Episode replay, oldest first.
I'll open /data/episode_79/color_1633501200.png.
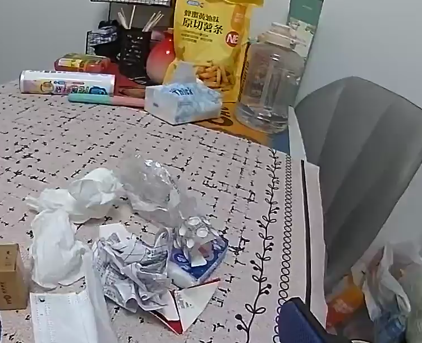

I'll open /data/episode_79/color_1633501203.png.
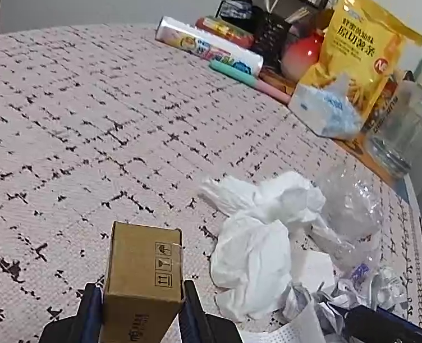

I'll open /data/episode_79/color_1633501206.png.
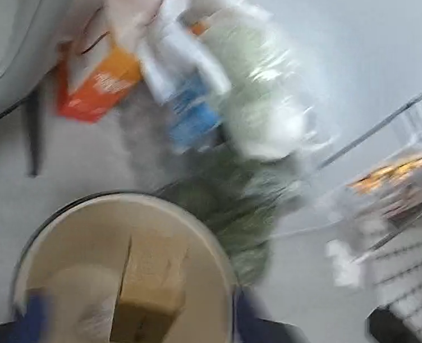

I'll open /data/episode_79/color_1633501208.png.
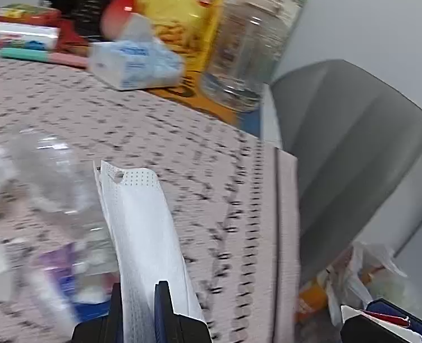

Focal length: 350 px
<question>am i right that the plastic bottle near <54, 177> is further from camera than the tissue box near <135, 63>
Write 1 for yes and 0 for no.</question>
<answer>0</answer>
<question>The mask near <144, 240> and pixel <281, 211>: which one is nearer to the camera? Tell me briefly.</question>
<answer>Pretty sure it's the mask near <144, 240>.</answer>
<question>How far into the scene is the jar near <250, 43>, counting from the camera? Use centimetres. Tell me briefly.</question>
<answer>I'd estimate 55.7 cm.</answer>
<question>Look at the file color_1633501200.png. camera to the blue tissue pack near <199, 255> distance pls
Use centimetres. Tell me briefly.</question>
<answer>About 32.0 cm from the camera.</answer>
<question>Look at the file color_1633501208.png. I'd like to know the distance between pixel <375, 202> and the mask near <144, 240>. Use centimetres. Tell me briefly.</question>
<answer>It's about 61.1 cm.</answer>
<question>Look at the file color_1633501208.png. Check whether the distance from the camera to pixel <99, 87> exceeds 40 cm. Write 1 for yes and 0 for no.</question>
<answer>1</answer>
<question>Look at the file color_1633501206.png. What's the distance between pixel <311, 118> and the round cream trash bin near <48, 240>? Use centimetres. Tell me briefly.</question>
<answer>About 49.4 cm.</answer>
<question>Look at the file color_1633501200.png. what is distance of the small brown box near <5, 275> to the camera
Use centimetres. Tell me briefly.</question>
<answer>It's about 20.8 cm away.</answer>
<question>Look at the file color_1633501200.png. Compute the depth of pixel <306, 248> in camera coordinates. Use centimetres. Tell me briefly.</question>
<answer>About 40.9 cm.</answer>
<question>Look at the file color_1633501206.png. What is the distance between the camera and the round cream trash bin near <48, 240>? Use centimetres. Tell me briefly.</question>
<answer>Depth: 30.9 cm.</answer>
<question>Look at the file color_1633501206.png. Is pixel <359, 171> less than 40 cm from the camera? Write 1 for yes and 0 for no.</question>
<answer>0</answer>
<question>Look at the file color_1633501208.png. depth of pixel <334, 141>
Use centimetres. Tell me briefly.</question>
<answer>About 85.0 cm.</answer>
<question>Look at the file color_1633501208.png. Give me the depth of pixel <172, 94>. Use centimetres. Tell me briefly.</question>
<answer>Depth: 56.1 cm.</answer>
